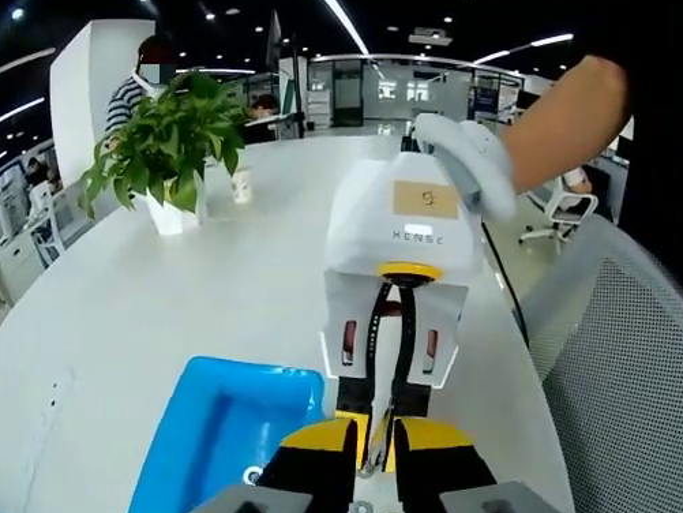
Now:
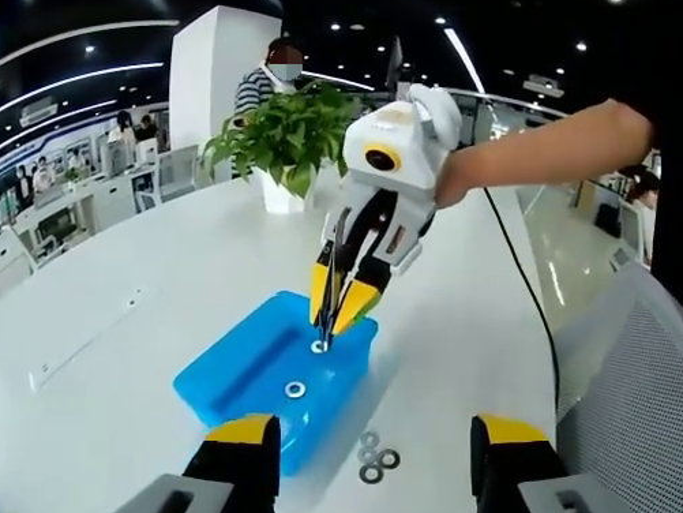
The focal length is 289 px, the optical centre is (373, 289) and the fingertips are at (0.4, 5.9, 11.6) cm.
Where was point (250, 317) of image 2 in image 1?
[173, 399]
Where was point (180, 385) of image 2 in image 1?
out of view
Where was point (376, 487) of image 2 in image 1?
out of view
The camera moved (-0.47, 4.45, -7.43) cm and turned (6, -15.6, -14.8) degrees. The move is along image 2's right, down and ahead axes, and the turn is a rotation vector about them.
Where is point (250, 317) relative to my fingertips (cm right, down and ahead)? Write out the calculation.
In image 1: (173, 399)
Lens distortion: too large to triangulate
Depth ≈ 27.0 cm
Right of the camera ≈ -12.4 cm
Down from the camera ≈ 2.8 cm
Offset = (right, down, depth) - fingertips = (-12.4, 2.8, 27.0) - (0.4, 5.9, 11.6) = (-12.8, -3.1, 15.4) cm
Would closing now pinch that exact spot? no
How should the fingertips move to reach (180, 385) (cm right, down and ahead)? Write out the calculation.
In image 1: out of view, so can't triangulate
Depth ≈ 19.2 cm
Right of the camera ≈ -16.2 cm
Down from the camera ≈ 8.0 cm
Offset = (right, down, depth) - fingertips = (-16.2, 8.0, 19.2) - (0.4, 5.9, 11.6) = (-16.6, 2.1, 7.6) cm
Would closing now pinch that exact spot? no
